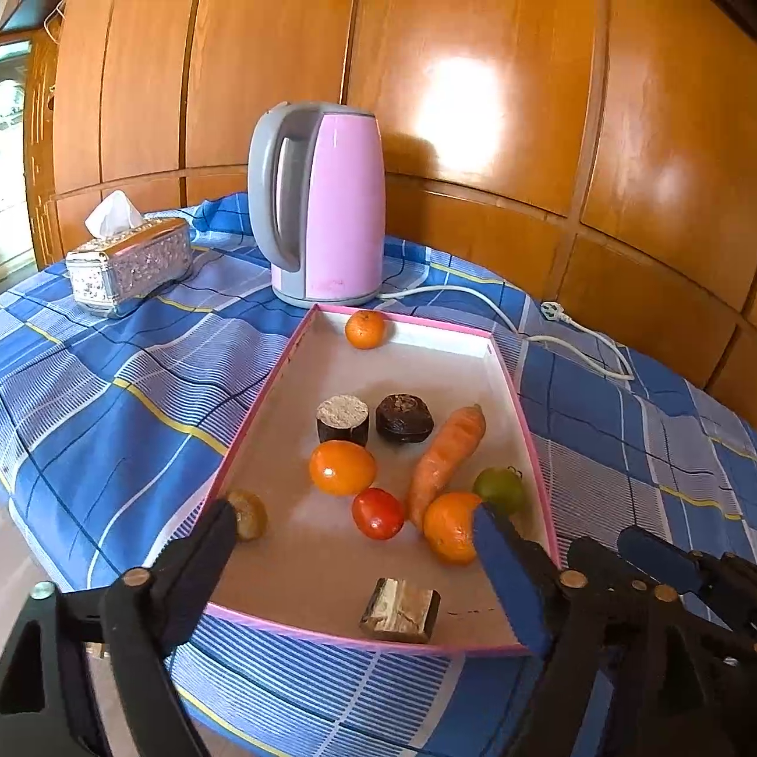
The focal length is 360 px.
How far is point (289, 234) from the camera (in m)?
0.345
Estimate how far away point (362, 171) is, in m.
0.322
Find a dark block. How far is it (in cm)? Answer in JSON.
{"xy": [402, 609], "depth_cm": 13.3}
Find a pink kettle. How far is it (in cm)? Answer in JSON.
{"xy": [322, 203], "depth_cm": 32.6}
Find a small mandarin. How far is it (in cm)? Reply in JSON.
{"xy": [365, 328], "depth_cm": 32.2}
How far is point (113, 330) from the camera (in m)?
0.357
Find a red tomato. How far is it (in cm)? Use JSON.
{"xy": [378, 513], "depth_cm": 18.1}
